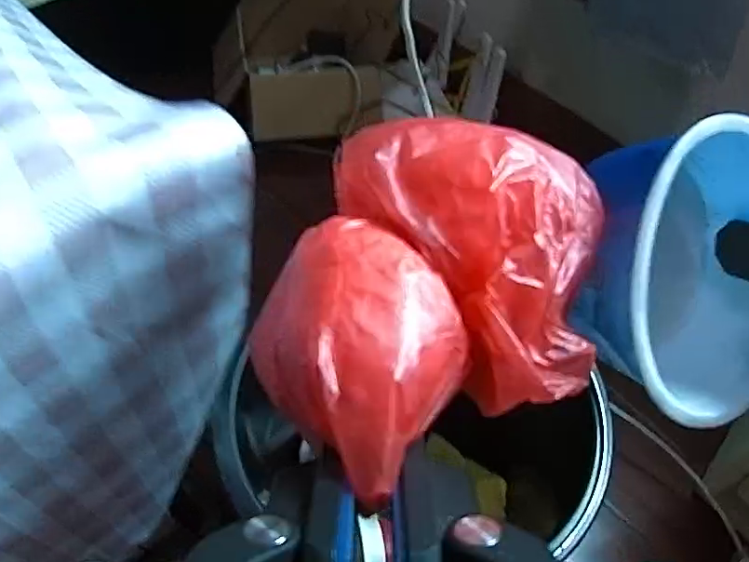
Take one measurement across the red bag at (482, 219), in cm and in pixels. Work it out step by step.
Physical size ~ 6.7 cm
Edges: (412, 119), (590, 372)
Size in pixels = sqrt((590 - 412)**2 + (372 - 119)**2) = 309 px
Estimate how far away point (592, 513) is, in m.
0.280
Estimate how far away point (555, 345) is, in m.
0.109
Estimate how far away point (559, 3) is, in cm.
76.1
